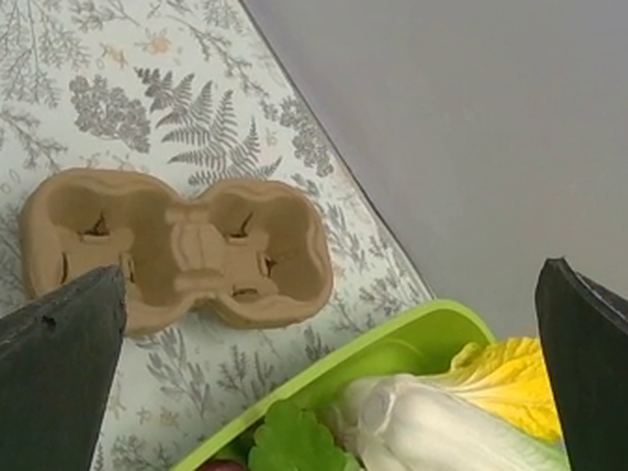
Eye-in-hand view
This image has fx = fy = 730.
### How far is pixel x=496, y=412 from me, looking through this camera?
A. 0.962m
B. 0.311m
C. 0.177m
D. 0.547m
D.

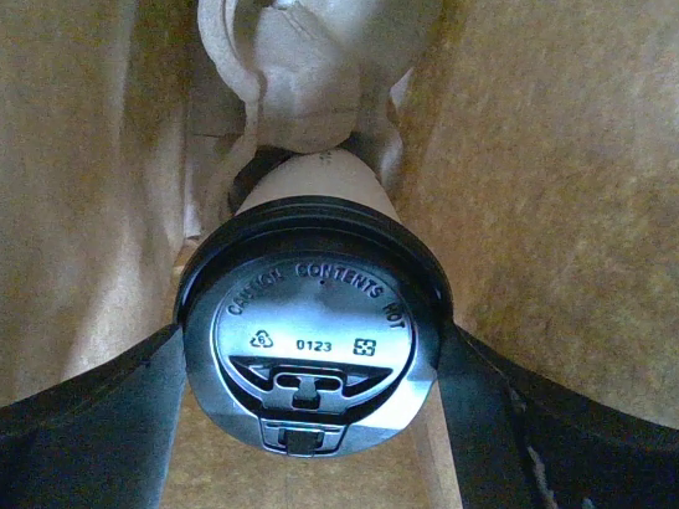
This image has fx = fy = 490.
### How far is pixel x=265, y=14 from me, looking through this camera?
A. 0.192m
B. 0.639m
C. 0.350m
A.

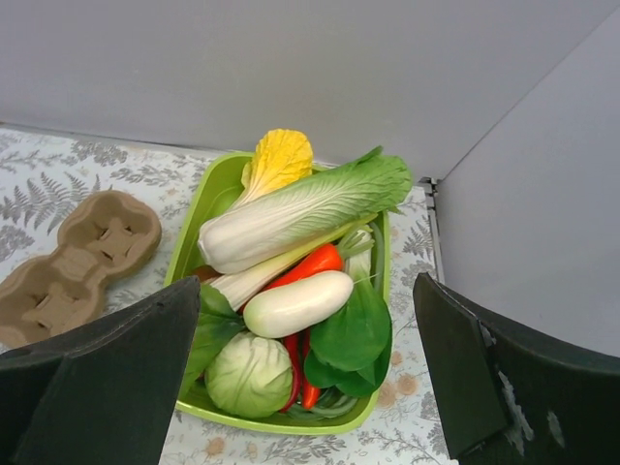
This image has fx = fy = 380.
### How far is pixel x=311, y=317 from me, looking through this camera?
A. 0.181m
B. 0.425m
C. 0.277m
B.

